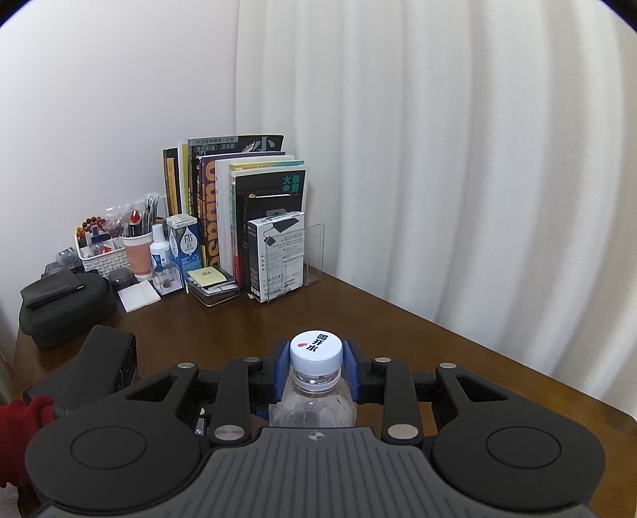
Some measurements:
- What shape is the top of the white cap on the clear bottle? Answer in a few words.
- Round, like a circle
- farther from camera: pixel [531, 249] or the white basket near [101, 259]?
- The white basket near [101, 259].
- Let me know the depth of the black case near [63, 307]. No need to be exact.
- 374mm.
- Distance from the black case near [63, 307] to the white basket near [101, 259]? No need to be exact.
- 199mm.
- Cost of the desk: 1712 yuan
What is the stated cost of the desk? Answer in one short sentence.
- The desk's stated cost is 1712 yuan.
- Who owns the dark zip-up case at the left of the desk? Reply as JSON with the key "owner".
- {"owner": "can't tell from the photo"}
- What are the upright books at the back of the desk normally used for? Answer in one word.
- Reading
